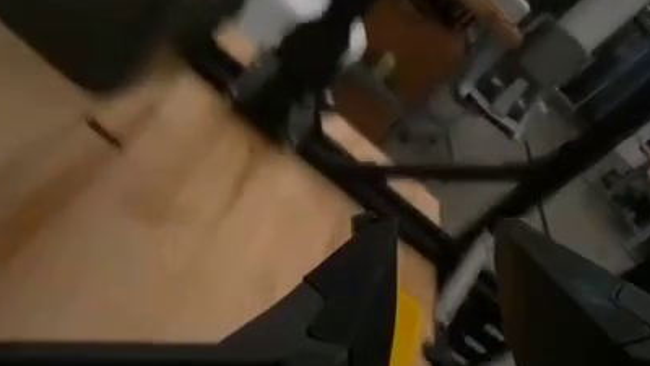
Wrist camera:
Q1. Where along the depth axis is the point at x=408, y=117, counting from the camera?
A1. about 2864 mm

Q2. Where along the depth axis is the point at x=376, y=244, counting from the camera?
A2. about 88 mm

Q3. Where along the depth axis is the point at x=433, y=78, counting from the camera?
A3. about 2704 mm

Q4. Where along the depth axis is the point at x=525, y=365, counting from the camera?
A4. about 85 mm

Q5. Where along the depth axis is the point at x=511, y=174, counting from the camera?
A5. about 782 mm

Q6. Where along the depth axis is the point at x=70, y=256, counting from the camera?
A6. about 496 mm

